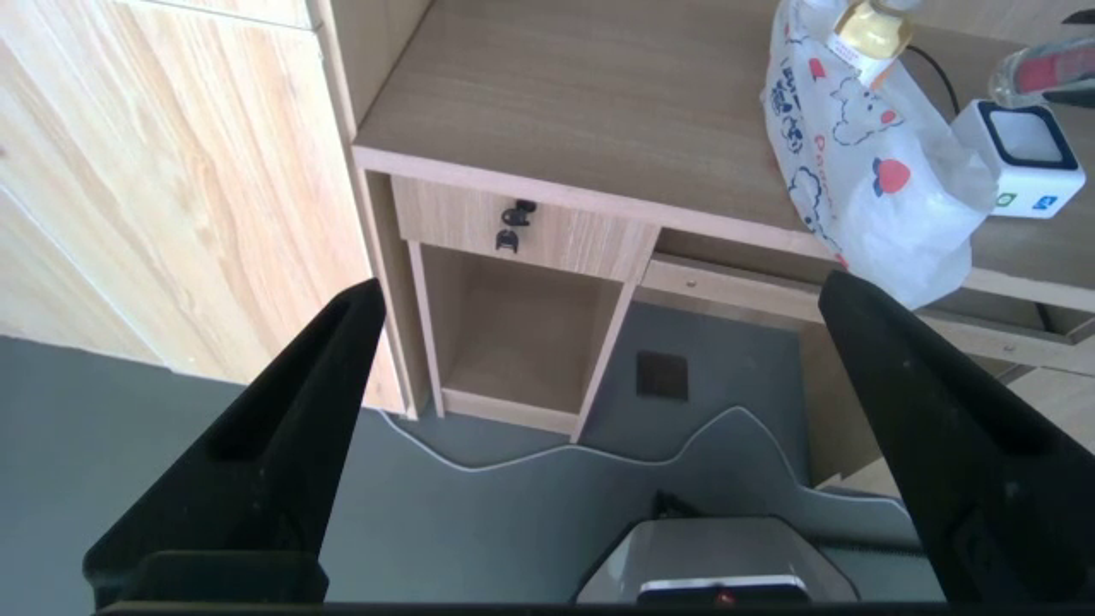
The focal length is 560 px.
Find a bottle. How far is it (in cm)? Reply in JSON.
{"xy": [873, 33], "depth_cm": 49.2}
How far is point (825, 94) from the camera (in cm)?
47.7
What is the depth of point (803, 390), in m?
1.20
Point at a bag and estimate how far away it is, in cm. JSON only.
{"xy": [892, 189], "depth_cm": 42.5}
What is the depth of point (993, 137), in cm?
55.2
